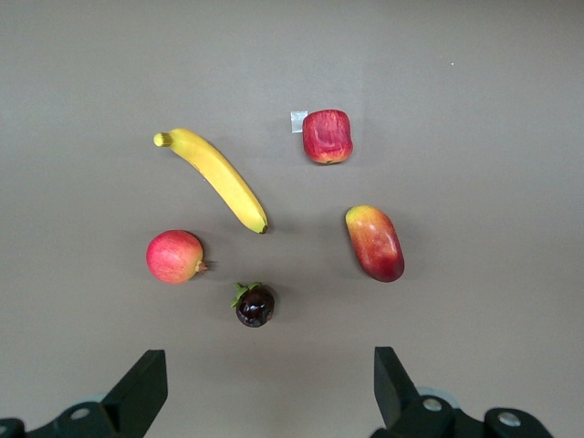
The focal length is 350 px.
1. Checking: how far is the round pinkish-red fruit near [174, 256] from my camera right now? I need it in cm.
49.0 cm.
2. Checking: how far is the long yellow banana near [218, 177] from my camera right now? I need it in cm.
49.9 cm.
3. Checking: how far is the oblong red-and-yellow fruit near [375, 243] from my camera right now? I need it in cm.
48.8 cm.
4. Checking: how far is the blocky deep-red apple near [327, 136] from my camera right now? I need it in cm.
46.1 cm.
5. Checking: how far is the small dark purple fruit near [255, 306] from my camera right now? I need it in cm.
51.9 cm.
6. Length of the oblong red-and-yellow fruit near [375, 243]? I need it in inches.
4.5 in.
